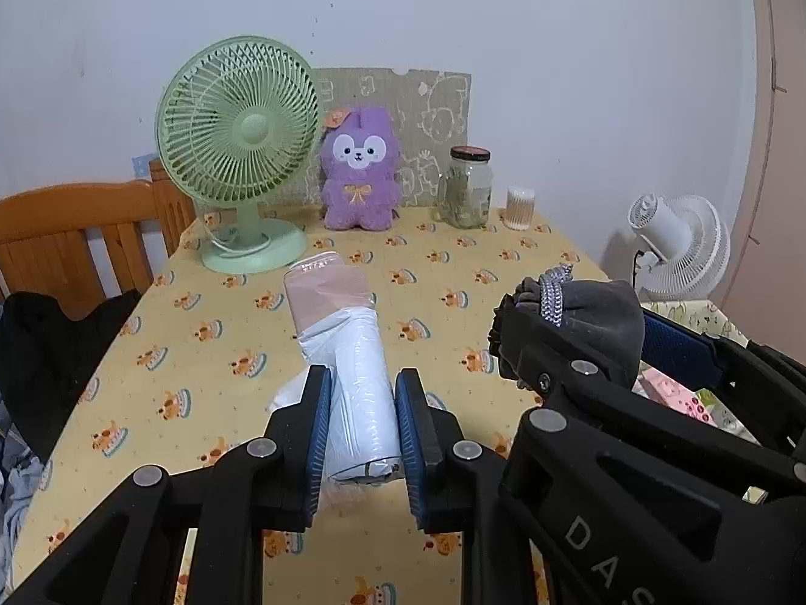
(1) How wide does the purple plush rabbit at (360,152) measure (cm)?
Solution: roughly 12.6 centimetres
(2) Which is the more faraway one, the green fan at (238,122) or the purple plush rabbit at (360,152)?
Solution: The purple plush rabbit, I'd say.
